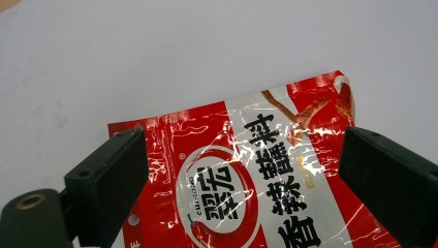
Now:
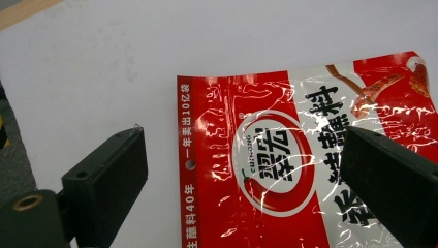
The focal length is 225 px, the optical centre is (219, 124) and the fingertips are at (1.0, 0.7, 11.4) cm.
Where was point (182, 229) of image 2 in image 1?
out of view
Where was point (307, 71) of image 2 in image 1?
[244, 99]
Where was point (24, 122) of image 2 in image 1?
out of view
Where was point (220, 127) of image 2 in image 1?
[161, 172]
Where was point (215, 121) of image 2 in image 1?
[155, 166]
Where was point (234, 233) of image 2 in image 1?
out of view
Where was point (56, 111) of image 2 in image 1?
out of view
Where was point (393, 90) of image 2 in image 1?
[321, 115]
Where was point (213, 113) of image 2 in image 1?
[152, 157]
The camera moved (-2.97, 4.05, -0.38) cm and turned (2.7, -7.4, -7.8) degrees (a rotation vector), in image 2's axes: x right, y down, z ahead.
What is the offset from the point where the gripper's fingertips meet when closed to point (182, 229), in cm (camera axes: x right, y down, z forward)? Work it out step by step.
In image 1: out of view, so can't triangulate
Depth by eye ≈ 15.8 cm
Right of the camera = (x - centre x) · depth / focal length = (182 - 219) · 15.8 / 225 = -2.6 cm
Down from the camera = (y - centre y) · depth / focal length = (229 - 124) · 15.8 / 225 = 7.4 cm
From the fingertips = (right, down, depth) - fingertips = (-2.6, 7.4, 15.8) - (1.0, 0.7, 11.4) = (-3.6, 6.7, 4.4) cm
If I closed now, would that point be between the fingertips? no
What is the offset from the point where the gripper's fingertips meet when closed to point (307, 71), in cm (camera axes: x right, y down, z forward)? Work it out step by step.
In image 1: (244, 99)
Lens distortion: small
Corrected for the turn = (244, 99) rotated by (-2.7, 7.4, 7.8) degrees = (276, 115)
Disparity in y = 115 - 71 = 44 px
Pixels from centre = 115 - 124 = -9 px
Depth = (focal length · move down - pixels from centre · move ahead) / disparity = (225 · 4.05 - (-9) · (-0.38)) / 44 = (911.25 - 3.42) / 44 = 907.83 / 44 = 20.6 cm
Right of the camera = (x - centre x) · depth / focal length = (307 - 219) · 20.6 / 225 = 8.1 cm
Down from the camera = (y - centre y) · depth / focal length = (71 - 124) · 20.6 / 225 = -4.9 cm
From the fingertips = (right, down, depth) - fingertips = (8.1, -4.9, 20.6) - (1.0, 0.7, 11.4) = (7.1, -5.6, 9.2) cm
If I closed now, would that point be between the fingertips? no
